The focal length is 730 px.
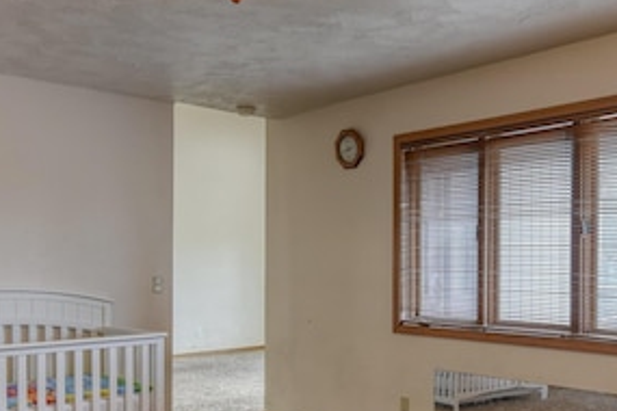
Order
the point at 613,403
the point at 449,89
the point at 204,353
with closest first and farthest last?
the point at 613,403 < the point at 449,89 < the point at 204,353

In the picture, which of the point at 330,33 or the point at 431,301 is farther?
the point at 431,301

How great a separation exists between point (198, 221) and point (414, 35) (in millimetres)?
5992

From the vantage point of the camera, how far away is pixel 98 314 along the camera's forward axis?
15.5ft

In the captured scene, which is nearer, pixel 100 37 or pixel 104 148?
pixel 100 37

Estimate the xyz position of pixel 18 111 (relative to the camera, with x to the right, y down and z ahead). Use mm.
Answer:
(-1769, -559, 4549)

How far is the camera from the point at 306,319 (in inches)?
207

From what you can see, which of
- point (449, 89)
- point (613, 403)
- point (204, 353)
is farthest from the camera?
point (204, 353)

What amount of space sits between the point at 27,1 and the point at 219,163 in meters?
6.25

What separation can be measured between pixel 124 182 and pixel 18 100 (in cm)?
83

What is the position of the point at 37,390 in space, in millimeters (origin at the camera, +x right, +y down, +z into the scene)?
(-1439, 990, 3806)

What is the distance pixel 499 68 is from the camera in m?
4.13

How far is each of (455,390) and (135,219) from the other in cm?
242

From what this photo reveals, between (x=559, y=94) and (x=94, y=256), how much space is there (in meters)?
3.03

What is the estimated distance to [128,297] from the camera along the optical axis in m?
4.93

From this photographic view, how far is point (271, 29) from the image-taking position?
355 centimetres

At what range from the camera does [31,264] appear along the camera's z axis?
4520 mm

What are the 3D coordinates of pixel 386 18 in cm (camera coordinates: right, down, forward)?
(35, -83, 338)

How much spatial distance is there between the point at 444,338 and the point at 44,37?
274 centimetres

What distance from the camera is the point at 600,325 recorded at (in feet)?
11.8

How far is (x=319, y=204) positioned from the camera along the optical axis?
5.23 metres

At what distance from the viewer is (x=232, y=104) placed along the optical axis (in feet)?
17.1

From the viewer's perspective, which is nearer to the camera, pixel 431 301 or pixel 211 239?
pixel 431 301
